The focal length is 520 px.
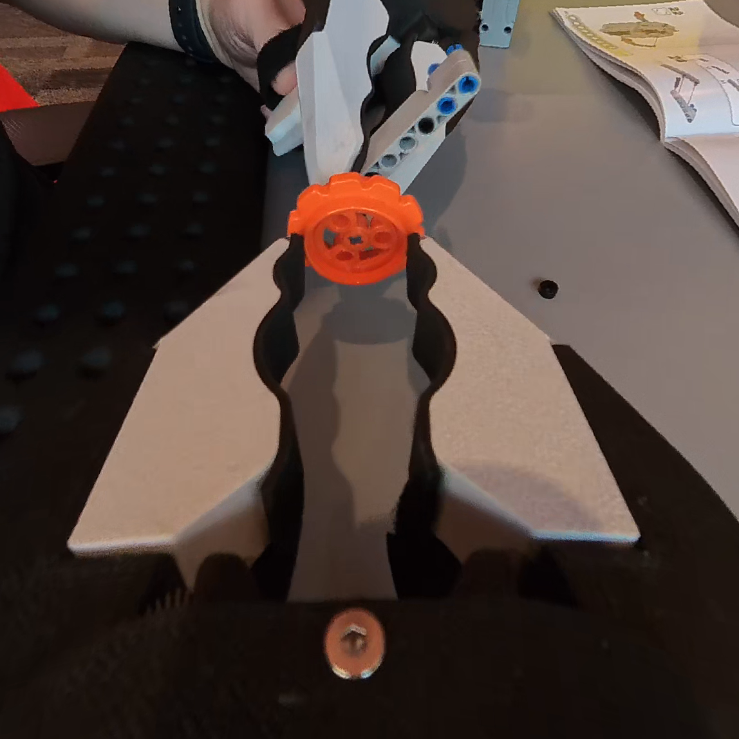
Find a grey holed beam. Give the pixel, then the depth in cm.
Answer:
[421,126], 14.8 cm

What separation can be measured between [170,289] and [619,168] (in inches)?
9.38

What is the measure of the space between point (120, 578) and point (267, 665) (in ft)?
0.07

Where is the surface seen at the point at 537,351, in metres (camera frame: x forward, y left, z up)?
(0.093, -0.030, 0.004)

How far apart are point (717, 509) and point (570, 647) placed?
1.22 inches

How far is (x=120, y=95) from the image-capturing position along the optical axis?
0.882 ft

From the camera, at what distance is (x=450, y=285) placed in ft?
0.36

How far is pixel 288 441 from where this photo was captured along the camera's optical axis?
0.08 m

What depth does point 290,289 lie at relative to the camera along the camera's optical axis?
0.392ft

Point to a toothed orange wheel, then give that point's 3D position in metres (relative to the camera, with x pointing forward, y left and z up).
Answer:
(353, 233), at (0.138, 0.004, 0.039)

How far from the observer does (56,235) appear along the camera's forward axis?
0.694 feet

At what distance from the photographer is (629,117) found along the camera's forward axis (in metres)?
0.29

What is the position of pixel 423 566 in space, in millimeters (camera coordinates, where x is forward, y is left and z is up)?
(170, -16, -57)

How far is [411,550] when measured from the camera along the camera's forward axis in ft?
0.56

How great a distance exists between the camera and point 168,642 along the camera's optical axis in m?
0.06
